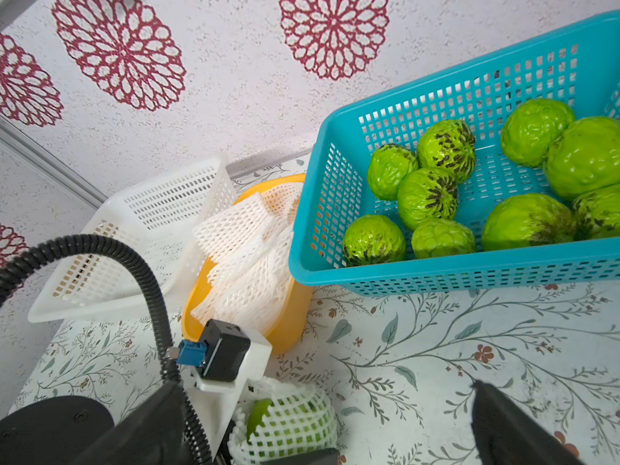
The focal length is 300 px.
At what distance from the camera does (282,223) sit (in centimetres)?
39.1

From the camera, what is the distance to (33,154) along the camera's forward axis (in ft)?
2.434

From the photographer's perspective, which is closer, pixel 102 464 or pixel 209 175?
pixel 102 464

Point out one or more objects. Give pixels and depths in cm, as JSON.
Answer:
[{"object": "table", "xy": [507, 340], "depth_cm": 26.9}, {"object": "sleeved custard apple", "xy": [289, 421], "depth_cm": 22.8}, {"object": "teal basket", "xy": [460, 270], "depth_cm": 21.7}, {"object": "yellow bowl", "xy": [292, 313], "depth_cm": 34.2}]

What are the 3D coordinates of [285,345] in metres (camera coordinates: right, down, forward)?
(-0.027, 0.123, 0.352)

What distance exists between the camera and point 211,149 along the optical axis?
0.698 m

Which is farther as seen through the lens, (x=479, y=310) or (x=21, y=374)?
(x=21, y=374)

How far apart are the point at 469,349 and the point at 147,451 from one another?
0.284m

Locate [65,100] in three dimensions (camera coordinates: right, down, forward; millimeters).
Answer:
(-496, -252, 647)

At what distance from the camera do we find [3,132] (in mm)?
703

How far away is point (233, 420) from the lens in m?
0.226

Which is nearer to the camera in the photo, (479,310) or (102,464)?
(102,464)

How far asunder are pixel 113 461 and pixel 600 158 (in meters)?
0.361

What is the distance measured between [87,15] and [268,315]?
1.841 ft

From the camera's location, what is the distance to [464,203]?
0.363 m

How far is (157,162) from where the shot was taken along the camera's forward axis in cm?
74.4

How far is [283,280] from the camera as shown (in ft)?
1.146

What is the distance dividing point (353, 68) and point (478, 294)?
16.18 inches
